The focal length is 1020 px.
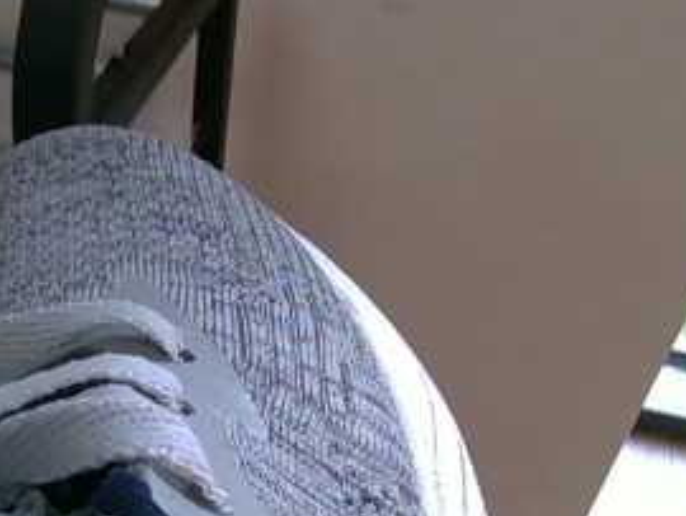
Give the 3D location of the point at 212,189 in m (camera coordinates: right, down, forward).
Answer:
(-0.023, -0.012, 0.181)

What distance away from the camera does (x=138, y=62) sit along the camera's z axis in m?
0.325

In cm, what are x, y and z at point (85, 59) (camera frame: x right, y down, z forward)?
(-6.7, -5.1, 26.3)

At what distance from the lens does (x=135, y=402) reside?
93 mm

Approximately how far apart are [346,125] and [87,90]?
20.9 centimetres

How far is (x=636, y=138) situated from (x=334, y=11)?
0.466ft

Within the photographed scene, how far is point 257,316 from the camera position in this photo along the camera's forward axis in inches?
6.01

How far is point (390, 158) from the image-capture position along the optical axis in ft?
1.570

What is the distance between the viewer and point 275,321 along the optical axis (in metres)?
0.153

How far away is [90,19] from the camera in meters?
0.260

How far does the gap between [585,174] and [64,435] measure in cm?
41.1

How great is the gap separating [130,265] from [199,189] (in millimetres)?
26

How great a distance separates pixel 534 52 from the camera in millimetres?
448

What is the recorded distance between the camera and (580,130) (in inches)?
18.30

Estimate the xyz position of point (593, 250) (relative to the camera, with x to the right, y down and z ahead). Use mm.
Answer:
(117, -2, 496)

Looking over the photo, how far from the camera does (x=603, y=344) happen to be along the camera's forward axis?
52.4cm
